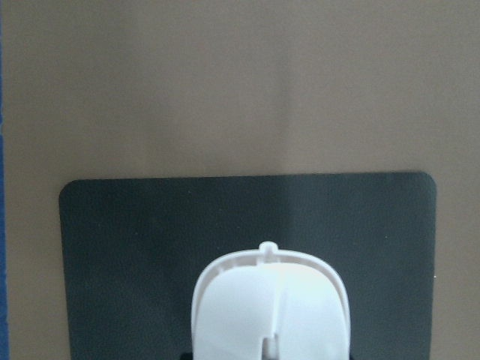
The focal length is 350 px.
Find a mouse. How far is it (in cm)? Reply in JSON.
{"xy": [268, 303], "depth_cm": 17.2}
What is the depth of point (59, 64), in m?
0.175
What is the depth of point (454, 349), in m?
0.219
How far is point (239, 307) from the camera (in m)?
0.172
